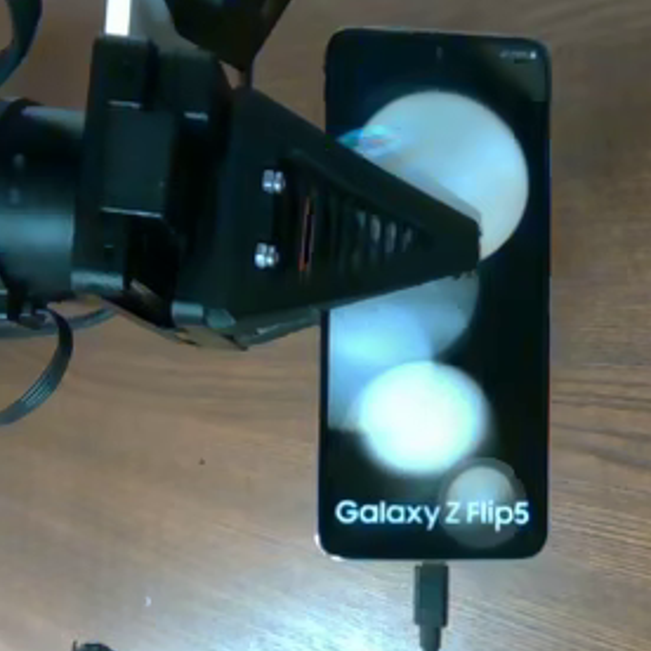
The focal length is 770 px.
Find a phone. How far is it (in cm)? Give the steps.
Pixel: (435, 95)
Opposite edges: (431, 560), (441, 34)
Size in pixels = √((441 − 431)² + (560 − 34)²) = 526 px
True size ≈ 16.4 cm
Distance = focal length × true size ÷ size in pixels = 770 × 16.4 ÷ 526 = 24.0 cm
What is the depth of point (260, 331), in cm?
23.6
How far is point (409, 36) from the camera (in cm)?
24.1
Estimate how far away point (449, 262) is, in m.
0.23
